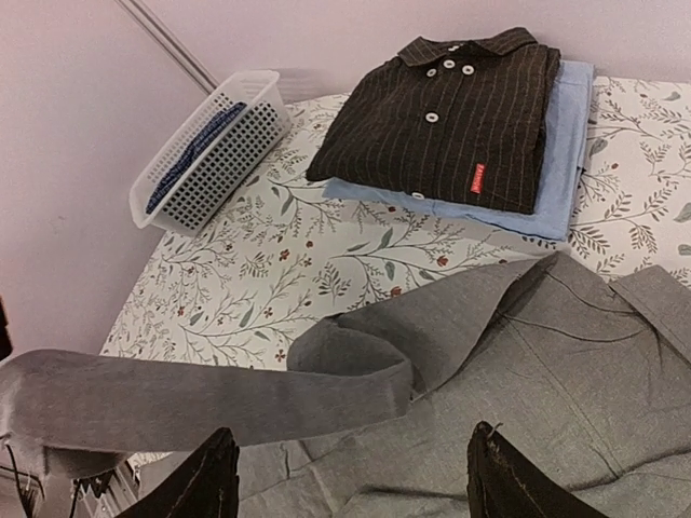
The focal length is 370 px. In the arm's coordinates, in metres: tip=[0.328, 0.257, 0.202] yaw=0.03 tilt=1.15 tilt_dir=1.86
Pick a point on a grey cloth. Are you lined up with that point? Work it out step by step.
Grey cloth: pixel (543, 350)
Where the gripper would land, going straight down: (483, 463)
Error right in the picture ≈ 0.060 m
Error up in the picture ≈ 0.074 m
Picture right, in the arm's axes = (cos(yaw), sin(yaw)) = (cos(0.03), sin(0.03)) = (1.000, 0.030)
Picture up, in the arm's axes = (-sin(yaw), cos(yaw)) = (-0.030, 1.000)
Move = error right * picture right + error up * picture up = 0.060 * (1.000, 0.030) + 0.074 * (-0.030, 1.000) = (0.058, 0.076) m
Goal = tip + move = (0.328, 0.257) + (0.058, 0.076) = (0.386, 0.333) m
Length of the move = sqrt(0.058^2 + 0.076^2) = 0.096 m
Lined up (within 0.02 m)? 0.096 >= 0.02, so no
